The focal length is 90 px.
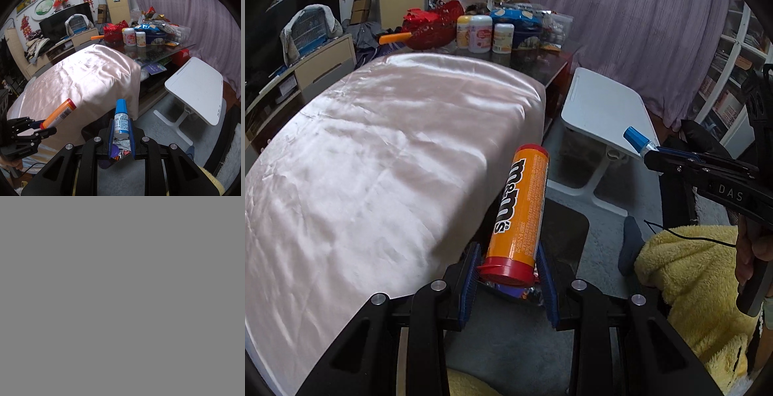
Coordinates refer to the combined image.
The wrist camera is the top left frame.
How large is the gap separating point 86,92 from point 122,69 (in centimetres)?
13.8

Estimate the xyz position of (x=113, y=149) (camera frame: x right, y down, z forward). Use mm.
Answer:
(-33, 266, 438)

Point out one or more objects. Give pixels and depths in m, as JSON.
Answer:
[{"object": "dark trash bin", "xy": [120, 151], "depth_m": 0.447}, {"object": "small blue-capped dropper bottle", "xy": [121, 120], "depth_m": 0.113}, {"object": "white side table", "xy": [196, 89], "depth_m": 0.350}]

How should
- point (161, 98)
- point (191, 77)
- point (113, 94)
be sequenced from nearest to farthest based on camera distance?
point (113, 94)
point (191, 77)
point (161, 98)

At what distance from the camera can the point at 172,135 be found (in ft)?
1.562

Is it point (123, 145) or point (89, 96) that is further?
point (123, 145)

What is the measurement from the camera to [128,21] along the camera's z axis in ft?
4.568

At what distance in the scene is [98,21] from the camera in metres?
1.324

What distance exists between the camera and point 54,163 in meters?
0.042

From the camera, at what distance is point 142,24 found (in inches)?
14.41

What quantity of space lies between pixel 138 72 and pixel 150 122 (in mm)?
374

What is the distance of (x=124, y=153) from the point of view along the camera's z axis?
1.461ft

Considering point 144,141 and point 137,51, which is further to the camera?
point 137,51

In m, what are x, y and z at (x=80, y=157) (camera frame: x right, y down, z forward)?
(-0.033, 0.049, 0.061)

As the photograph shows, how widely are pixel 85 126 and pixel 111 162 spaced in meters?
0.183

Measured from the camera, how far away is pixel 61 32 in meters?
1.172

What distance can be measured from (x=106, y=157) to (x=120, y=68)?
0.939ft

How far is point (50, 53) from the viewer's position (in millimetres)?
1121
